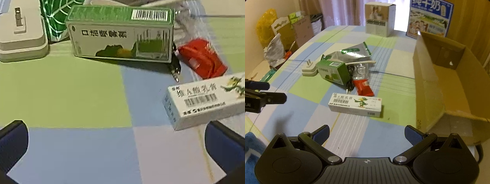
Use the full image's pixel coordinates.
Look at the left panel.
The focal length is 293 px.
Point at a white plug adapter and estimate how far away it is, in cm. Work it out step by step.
Position in the image: (22, 39)
Endpoints: (17, 6), (23, 59)
Apparent span = sqrt((23 - 17)^2 + (59 - 6)^2) = 53 px
True span ≈ 6.1 cm
Depth = focal length * true span / apparent span = 293 * 6.1 / 53 = 33.7 cm
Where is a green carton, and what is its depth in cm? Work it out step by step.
Position in the image: (123, 36)
Endpoints: (66, 28), (173, 38)
Apparent span = sqrt((173 - 66)^2 + (38 - 28)^2) = 107 px
True span ≈ 11.2 cm
Depth = focal length * true span / apparent span = 293 * 11.2 / 107 = 30.7 cm
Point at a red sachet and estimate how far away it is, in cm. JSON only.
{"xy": [201, 59], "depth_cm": 33.1}
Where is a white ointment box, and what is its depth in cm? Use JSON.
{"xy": [218, 100], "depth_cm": 28.5}
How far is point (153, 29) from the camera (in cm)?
28.9
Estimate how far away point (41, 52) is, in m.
0.324
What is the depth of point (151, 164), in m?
0.258
